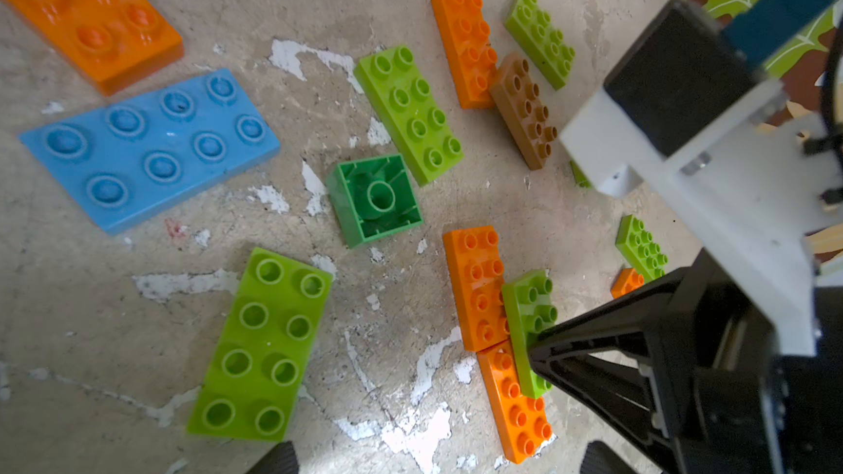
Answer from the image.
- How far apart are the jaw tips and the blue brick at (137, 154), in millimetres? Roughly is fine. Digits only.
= 135
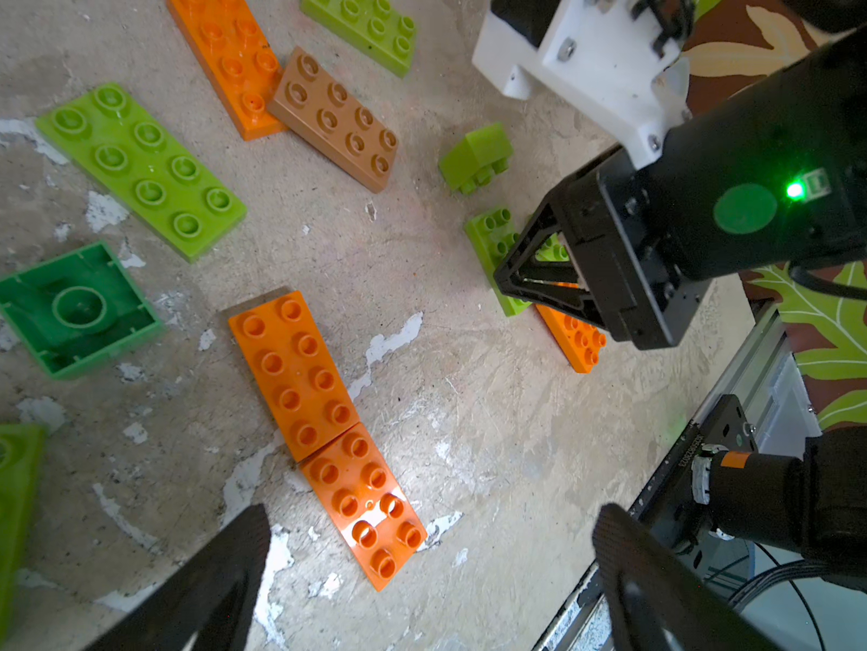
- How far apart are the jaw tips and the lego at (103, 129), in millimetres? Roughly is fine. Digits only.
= 178
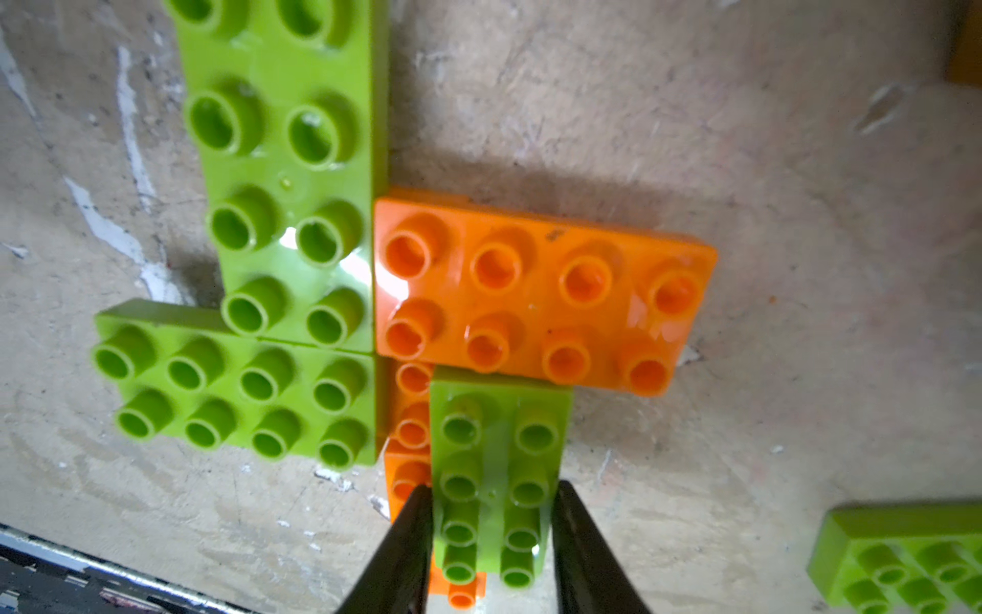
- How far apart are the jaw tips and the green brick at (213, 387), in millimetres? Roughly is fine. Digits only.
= 75
